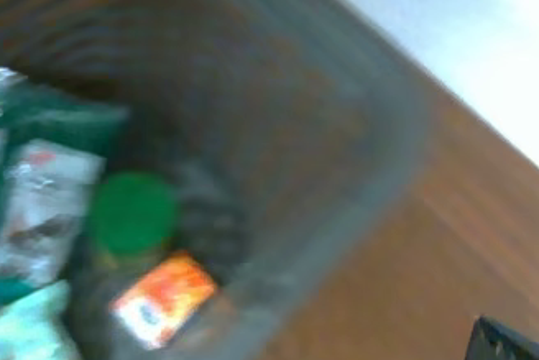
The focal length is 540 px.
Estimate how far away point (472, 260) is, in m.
0.573
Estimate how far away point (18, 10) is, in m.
0.397
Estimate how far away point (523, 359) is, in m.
0.080
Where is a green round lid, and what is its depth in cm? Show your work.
Pixel: (135, 204)
Edges: (89, 213), (176, 213)
Span in the image = 176 - 89 = 87 px
Actual span ≈ 6.8 cm
Distance = focal length × actual span / span in the image = 540 × 6.8 / 87 = 42.2 cm
